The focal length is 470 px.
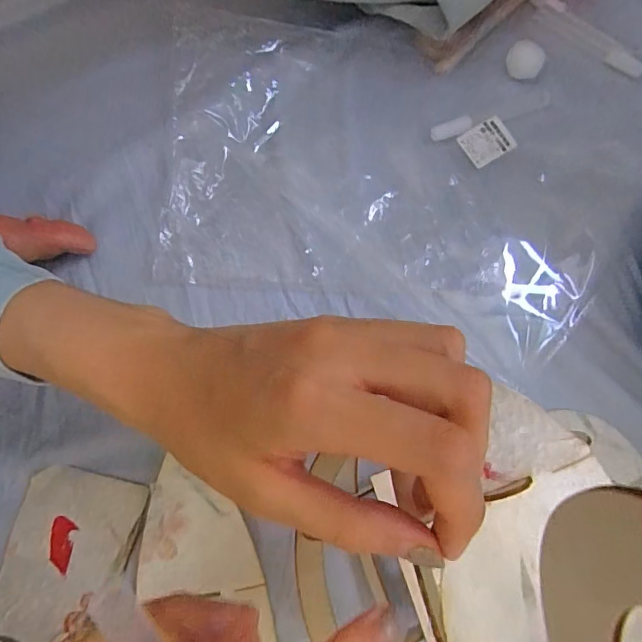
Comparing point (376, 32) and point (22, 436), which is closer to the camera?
point (22, 436)

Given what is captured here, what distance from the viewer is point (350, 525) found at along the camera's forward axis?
0.518ft

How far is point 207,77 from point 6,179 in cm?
17.6

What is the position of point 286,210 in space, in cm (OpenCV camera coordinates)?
(-2.6, -8.4, 35.8)

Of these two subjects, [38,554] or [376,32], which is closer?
[38,554]

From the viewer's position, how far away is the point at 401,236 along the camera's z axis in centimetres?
35.9

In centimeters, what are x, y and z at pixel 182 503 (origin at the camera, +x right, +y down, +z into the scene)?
(-8.8, 11.6, 30.0)

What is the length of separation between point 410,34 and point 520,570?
1.254 feet

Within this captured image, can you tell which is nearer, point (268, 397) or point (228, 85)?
point (268, 397)

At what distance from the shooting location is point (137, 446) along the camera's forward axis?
0.321 metres

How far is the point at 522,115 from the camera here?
386mm

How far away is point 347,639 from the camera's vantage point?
0.146m

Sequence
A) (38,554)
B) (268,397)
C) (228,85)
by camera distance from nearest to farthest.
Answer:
(268,397)
(38,554)
(228,85)

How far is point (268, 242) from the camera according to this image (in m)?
0.352

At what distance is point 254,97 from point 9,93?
0.658 ft

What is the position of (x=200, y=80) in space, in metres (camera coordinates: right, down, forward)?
(-0.093, -0.186, 0.364)

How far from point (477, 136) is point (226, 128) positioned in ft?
0.629

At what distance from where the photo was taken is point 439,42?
37.9 centimetres

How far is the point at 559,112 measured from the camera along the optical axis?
1.272 ft

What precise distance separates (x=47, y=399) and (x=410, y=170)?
1.037ft

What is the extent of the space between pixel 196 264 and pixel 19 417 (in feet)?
0.538

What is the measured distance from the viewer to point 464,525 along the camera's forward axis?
14.6cm

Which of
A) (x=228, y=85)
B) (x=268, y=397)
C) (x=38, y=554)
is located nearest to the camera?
(x=268, y=397)
